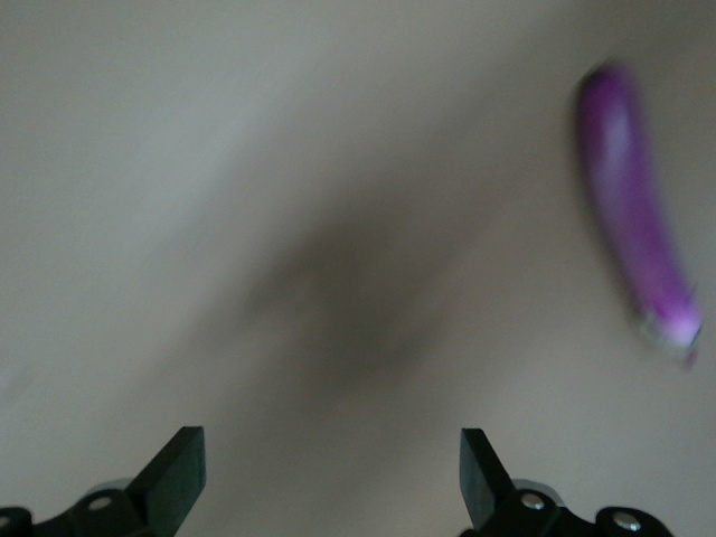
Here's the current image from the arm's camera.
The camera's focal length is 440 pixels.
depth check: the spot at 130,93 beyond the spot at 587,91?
No.
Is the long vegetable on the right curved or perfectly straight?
Curved
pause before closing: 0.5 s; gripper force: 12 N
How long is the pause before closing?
0.5 s
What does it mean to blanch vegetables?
Boil briefly, then chill in ice water
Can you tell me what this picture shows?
A glossy purple eggplant lies on a plain pale surface, with the two dark jaws of an open gripper at the bottom edge.
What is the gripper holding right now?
Nothing, it's empty
